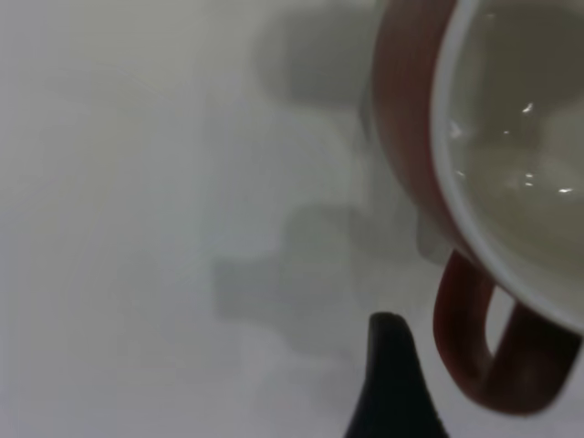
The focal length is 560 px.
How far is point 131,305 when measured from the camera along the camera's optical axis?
0.741 feet

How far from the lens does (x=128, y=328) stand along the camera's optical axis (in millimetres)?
229

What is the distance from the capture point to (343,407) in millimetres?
229

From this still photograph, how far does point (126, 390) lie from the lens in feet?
0.783

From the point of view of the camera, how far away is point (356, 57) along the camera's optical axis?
18.7cm

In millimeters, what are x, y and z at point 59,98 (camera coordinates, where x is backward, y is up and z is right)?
(-204, 46, -86)

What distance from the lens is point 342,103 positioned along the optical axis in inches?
7.56

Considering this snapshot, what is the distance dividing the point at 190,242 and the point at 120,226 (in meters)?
0.027

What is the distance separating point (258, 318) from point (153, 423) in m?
0.070

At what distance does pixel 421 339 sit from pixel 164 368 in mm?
105

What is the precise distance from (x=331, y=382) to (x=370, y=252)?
58mm

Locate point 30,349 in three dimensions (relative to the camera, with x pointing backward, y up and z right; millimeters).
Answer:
(-238, -52, -113)

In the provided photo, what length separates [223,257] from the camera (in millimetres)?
215

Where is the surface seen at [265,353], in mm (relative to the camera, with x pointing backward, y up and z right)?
(-225, -52, -13)

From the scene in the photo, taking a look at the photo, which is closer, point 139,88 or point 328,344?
point 139,88

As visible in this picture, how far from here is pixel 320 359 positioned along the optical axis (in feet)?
0.731

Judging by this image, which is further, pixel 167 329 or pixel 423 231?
pixel 167 329

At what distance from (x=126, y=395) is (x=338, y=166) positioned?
0.134 meters

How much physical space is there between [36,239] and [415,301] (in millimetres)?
149

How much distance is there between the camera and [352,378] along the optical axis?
0.734 ft

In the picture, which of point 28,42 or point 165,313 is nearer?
point 28,42
